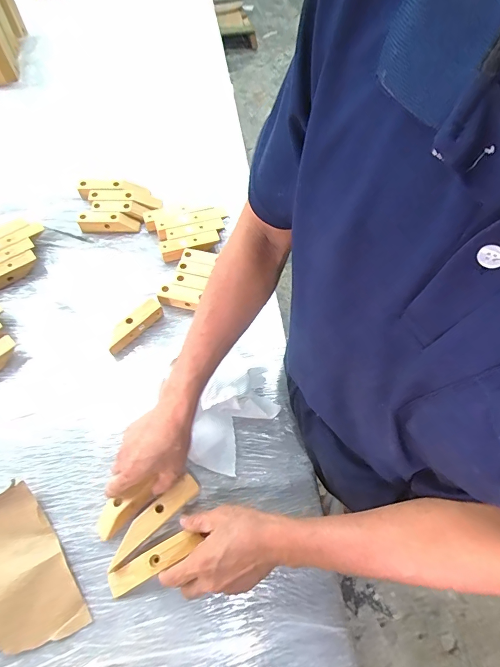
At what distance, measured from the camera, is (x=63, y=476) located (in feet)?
1.508

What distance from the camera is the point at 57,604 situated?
0.392 m

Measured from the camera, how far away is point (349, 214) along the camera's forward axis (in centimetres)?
23.1

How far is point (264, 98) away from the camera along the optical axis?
2.319 meters

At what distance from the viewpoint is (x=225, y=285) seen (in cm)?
38.2

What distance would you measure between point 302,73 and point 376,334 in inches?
7.12

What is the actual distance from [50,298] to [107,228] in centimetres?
15.7

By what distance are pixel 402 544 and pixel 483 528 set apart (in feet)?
0.197

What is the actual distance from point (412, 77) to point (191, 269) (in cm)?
45.2

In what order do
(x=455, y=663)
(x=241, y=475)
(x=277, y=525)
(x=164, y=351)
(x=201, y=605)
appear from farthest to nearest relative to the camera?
(x=455, y=663) > (x=164, y=351) > (x=241, y=475) > (x=201, y=605) > (x=277, y=525)

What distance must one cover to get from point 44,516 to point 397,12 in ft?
1.818

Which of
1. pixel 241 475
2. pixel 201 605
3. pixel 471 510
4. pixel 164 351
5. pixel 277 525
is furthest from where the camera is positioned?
pixel 164 351

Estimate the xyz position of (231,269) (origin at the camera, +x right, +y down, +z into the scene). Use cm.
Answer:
(-1.9, -6.6, 37.7)

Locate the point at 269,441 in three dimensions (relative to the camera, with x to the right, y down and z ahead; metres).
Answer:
(0.027, 0.146, 0.494)

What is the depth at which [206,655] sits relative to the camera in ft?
1.261

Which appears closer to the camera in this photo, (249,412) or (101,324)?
(249,412)

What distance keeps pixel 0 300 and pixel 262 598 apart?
1.813 feet

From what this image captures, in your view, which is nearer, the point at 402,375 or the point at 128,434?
the point at 402,375

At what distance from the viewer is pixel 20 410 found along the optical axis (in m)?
0.493

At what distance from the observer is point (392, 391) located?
0.264m

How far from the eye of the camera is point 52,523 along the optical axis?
433mm

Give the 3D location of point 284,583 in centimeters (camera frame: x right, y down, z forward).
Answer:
(4.0, 28.7, 41.8)

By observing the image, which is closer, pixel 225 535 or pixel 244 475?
pixel 225 535
